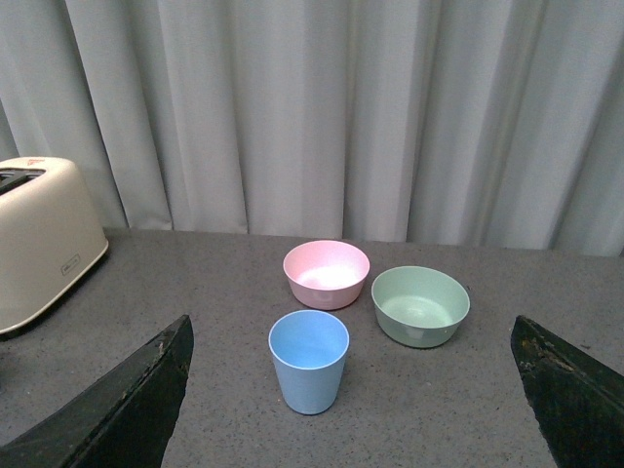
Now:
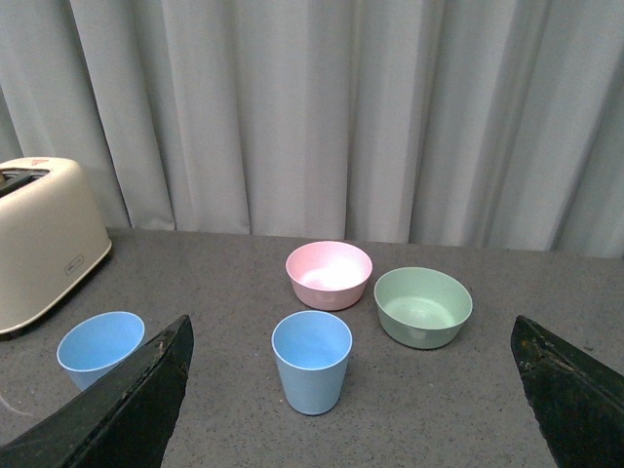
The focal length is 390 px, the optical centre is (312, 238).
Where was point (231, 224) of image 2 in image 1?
[228, 224]
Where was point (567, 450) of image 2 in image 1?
on the gripper
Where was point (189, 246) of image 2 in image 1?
[186, 245]
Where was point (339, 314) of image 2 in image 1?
[337, 313]
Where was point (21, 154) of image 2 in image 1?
[18, 154]
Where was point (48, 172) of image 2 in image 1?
[44, 171]
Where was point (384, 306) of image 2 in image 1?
[381, 305]
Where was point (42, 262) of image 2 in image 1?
[38, 263]
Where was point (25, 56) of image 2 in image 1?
[21, 55]
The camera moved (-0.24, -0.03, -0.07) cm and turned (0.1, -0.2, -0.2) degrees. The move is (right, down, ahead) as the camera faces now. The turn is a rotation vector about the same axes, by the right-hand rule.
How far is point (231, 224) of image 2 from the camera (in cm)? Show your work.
Match in image 1: (228, 224)
Lens distortion: small
Corrected for the turn = (228, 224) rotated by (-0.1, 0.2, 0.2) degrees = (229, 224)
Disparity in x = 229 - 231 = -2 px, too small to triangulate
Estimated depth: about 69.6 cm
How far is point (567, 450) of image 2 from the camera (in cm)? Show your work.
Match in image 1: it moves with the camera, so can't triangulate
Estimated depth: about 8.0 cm
